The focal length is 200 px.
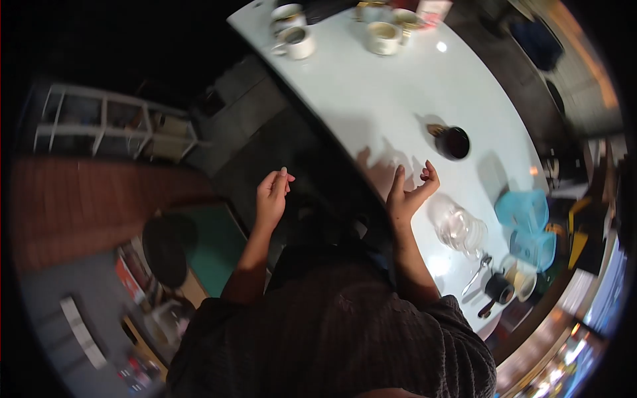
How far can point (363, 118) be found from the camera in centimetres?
45.6

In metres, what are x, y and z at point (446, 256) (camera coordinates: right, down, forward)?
(0.333, 0.137, 0.457)

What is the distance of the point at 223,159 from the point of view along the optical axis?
4.670 feet

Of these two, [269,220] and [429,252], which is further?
[429,252]

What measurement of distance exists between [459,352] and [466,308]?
0.427 metres

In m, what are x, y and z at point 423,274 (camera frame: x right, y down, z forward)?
(0.213, 0.146, 0.372)

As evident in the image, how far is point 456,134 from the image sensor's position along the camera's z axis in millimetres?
374

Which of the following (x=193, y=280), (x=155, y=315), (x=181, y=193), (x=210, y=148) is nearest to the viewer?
(x=155, y=315)

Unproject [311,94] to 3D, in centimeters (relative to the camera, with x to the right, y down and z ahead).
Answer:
(-2.4, -28.1, 46.4)

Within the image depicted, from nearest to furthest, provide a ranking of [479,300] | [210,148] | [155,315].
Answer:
[479,300] < [155,315] < [210,148]

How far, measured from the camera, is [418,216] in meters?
0.460

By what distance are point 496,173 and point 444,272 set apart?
31.9cm

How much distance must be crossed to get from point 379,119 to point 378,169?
0.125 m

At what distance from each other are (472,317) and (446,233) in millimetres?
341

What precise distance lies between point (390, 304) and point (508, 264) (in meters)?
0.534

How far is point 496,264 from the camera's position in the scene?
0.430m

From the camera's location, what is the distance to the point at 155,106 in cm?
96.2

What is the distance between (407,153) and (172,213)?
1.020 meters

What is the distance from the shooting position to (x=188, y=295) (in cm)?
72.5

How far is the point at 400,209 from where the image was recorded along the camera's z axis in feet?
1.236

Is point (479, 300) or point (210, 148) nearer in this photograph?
point (479, 300)

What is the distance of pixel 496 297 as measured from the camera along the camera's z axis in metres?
0.412

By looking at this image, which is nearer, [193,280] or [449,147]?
[449,147]
